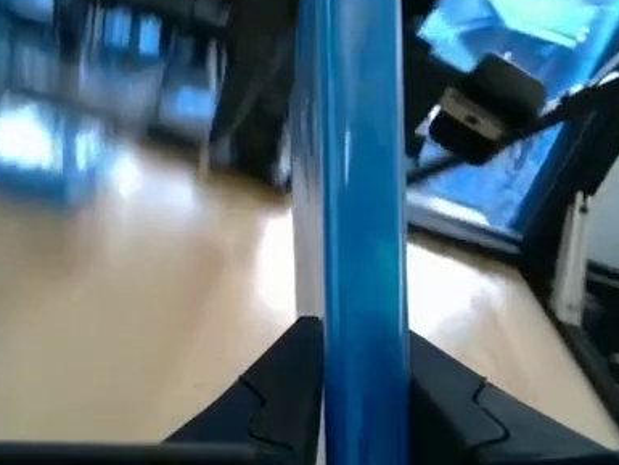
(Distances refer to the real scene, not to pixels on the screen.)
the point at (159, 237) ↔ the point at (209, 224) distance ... 2.3 inches
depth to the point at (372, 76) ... 3.1 inches
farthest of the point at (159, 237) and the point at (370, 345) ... the point at (159, 237)
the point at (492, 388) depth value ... 2.9 inches
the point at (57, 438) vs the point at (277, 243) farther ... the point at (277, 243)
